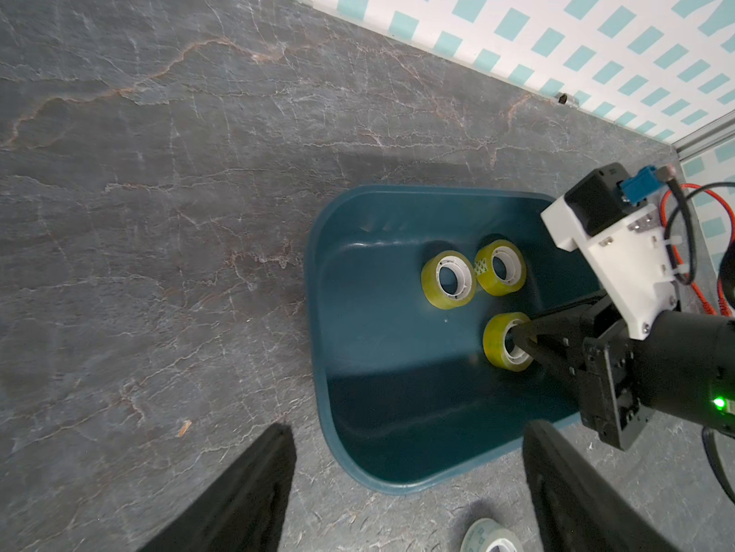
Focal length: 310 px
Seen from the wrist camera, the yellow tape roll at pixel (515, 361) is offset from the fingertips by 10 cm to the right.
The axial distance from the jaws to the yellow tape roll at pixel (515, 361) is 14 cm.
The approach-axis offset between the TCP and the yellow-tinted tape roll at pixel (499, 286) is 18 cm.
For alignment with the yellow-tinted tape roll at pixel (499, 286), the direction of travel is right.
